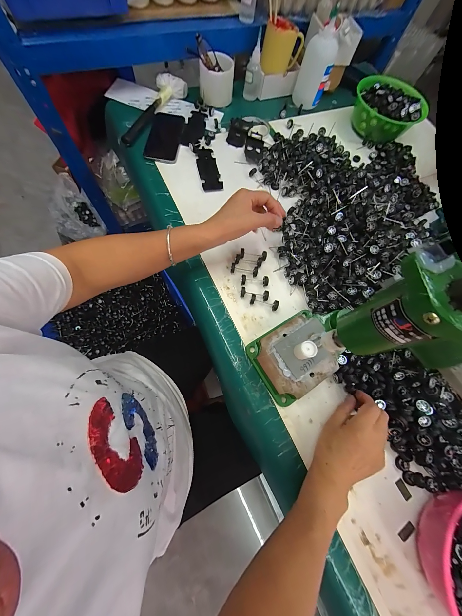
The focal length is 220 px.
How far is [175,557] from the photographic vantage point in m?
0.892

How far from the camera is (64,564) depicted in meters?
0.148

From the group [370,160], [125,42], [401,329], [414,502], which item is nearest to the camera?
[401,329]

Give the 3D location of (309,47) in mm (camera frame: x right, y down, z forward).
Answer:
(201, -668, 551)

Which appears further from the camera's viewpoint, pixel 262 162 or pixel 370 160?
pixel 370 160

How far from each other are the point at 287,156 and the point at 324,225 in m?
0.226

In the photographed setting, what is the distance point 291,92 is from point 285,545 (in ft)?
3.313

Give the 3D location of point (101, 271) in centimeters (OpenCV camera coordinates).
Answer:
(-19.5, -5.5, 32.2)

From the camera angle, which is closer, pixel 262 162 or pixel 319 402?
pixel 319 402

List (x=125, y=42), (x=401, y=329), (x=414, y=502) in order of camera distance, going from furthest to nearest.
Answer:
(x=125, y=42), (x=414, y=502), (x=401, y=329)

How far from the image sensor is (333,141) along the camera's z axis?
1.932 ft

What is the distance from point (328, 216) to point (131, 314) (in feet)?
2.772

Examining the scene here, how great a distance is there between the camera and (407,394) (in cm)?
35.7

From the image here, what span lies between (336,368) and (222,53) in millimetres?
804

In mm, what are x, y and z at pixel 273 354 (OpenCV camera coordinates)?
(69, 76, 352)

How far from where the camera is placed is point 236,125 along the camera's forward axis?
1.820ft

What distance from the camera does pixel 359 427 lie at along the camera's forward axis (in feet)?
0.969

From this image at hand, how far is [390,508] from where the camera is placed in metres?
0.328

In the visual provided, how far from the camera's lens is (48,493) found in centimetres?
15.8

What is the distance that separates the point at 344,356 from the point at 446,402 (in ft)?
0.519

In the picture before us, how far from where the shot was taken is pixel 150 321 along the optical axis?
100.4 cm

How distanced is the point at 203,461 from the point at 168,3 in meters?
1.152

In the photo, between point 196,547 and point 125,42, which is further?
point 196,547
